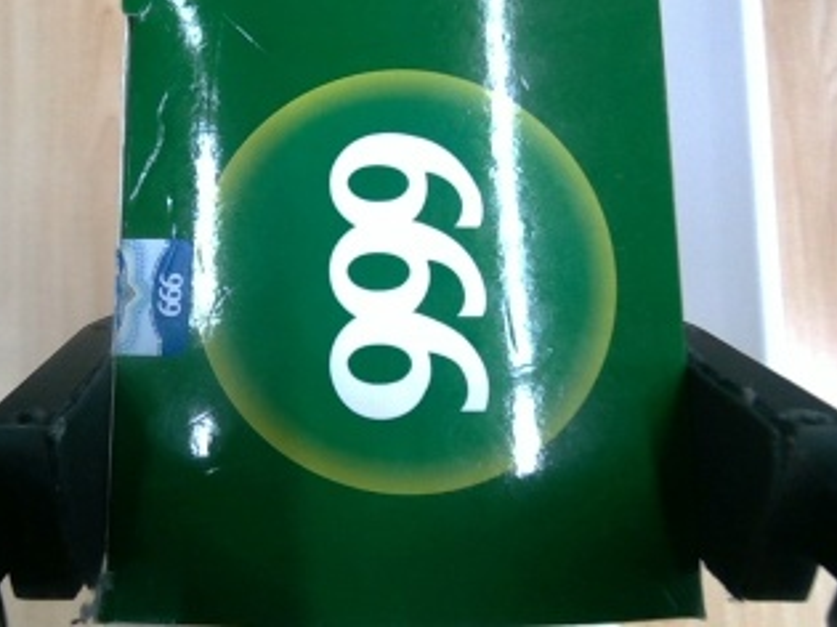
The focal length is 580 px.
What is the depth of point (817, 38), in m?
0.378
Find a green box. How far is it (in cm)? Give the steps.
Position in the image: (402, 354)
Endpoints: (118, 306), (678, 306)
Apparent span = 678 - 118 = 560 px
Actual span ≈ 7.7 cm
Depth = focal length × actual span / apparent span = 580 × 7.7 / 560 = 8.0 cm
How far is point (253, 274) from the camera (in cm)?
7.8
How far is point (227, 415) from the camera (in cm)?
7.7
